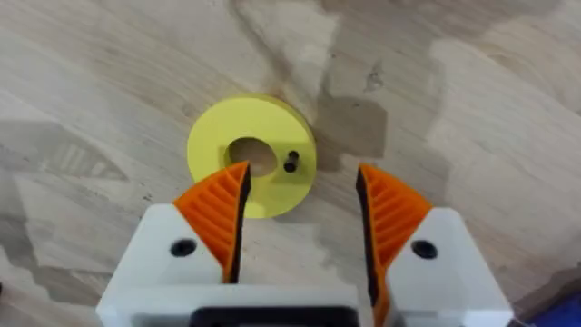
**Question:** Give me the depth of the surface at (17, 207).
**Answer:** Approx. 11.0 in

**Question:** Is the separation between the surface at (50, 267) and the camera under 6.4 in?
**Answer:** No

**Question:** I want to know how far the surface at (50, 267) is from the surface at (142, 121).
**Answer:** Approx. 7.2 in

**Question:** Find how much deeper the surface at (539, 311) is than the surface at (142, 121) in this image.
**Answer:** Approx. 1.4 in

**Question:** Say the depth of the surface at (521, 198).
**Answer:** Approx. 9.4 in

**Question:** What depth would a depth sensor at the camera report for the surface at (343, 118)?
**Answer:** Approx. 8.9 in

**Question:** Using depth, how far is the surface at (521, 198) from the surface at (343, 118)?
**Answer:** Approx. 5.6 in

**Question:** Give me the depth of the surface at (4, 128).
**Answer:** Approx. 9.9 in

